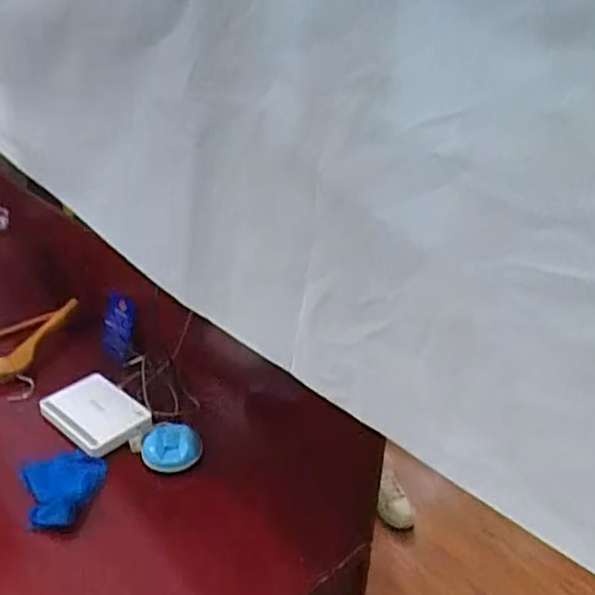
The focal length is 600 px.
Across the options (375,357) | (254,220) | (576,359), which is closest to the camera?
(576,359)

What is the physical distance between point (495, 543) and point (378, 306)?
1.296 meters

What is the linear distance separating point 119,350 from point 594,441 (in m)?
1.185

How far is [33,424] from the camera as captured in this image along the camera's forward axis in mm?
1390

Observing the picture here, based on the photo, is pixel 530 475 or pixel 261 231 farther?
pixel 261 231

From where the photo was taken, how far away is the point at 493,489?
64.3cm

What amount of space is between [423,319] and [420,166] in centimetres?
15.9

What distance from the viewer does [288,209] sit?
4.263 feet

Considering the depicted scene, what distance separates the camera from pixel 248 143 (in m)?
1.050

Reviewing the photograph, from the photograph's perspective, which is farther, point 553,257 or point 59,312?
point 59,312

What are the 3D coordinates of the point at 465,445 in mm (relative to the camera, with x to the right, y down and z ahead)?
(182, 160, 656)

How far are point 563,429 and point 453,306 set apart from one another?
15.6cm

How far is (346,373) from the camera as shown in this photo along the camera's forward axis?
743mm

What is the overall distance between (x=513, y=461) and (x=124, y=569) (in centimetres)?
131.3

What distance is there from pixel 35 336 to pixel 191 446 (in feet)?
1.675

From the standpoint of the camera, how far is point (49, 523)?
3.294 ft

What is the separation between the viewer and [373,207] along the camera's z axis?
66.9 centimetres

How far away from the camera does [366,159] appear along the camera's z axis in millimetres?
659

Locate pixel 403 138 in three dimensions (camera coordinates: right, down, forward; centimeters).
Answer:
(10.9, -16.4, 62.3)

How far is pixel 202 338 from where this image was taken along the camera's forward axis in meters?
1.272

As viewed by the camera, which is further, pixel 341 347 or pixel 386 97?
pixel 341 347

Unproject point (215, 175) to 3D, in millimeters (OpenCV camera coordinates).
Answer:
(-177, -264, 1311)

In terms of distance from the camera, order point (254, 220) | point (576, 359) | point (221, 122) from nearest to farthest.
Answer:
point (576, 359), point (221, 122), point (254, 220)
